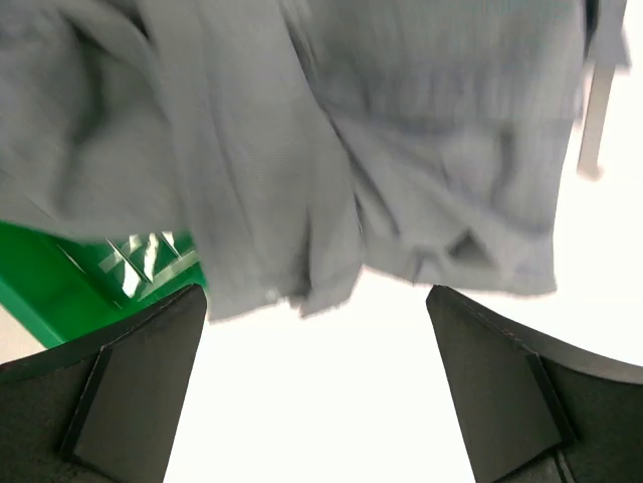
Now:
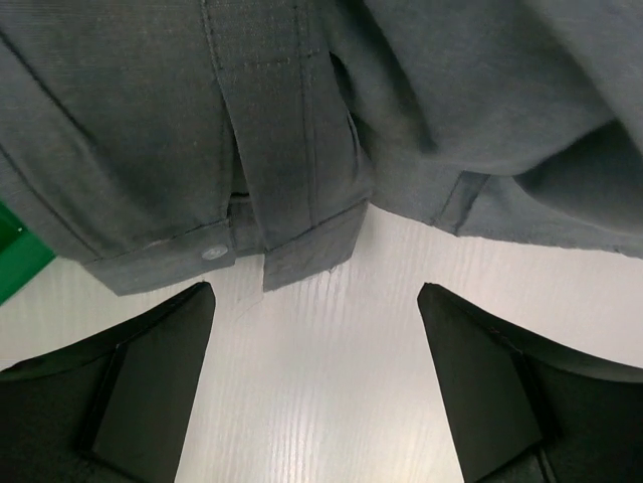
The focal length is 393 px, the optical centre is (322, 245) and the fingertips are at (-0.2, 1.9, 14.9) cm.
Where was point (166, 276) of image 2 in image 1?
[239, 308]
